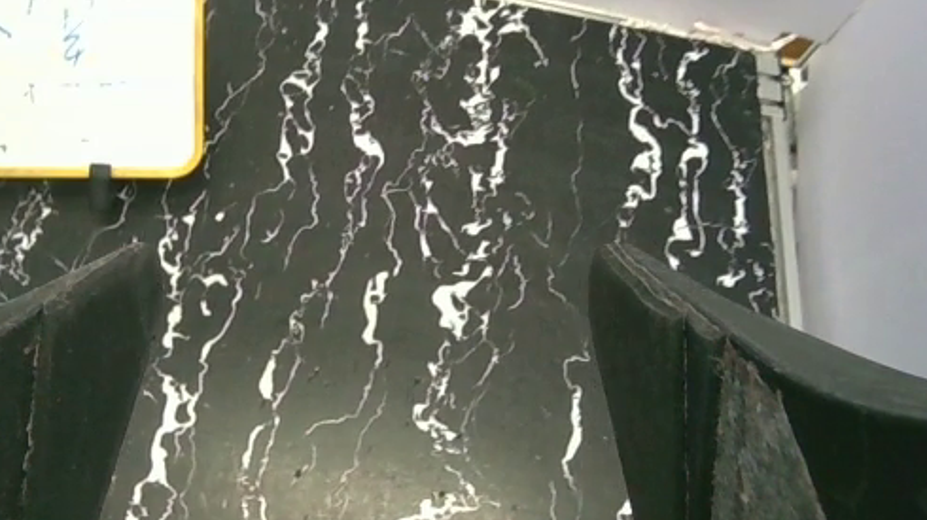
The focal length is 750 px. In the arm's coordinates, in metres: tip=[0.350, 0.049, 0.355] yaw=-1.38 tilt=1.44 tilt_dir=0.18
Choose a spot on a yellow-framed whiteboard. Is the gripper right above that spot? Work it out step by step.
Yellow-framed whiteboard: pixel (8, 0)
Spot straight below the gripper: (346, 505)
Gap right in the picture ≈ -0.235 m
Gap up in the picture ≈ 0.292 m
Picture right, in the arm's axes = (cos(yaw), sin(yaw)) = (cos(-1.38), sin(-1.38)) = (0.190, -0.982)
Picture up, in the arm's axes = (-sin(yaw), cos(yaw)) = (0.982, 0.190)
Move = gap right × picture right + gap up × picture up = -0.235 × (0.190, -0.982) + 0.292 × (0.982, 0.190) = (0.242, 0.286) m
Target = tip + move = (0.350, 0.049) + (0.242, 0.286) = (0.592, 0.335) m
Distance to move = √(0.242² + 0.286²) = 0.375 m
Lined up (within 0.02 m)? 0.375 ≥ 0.02, so no
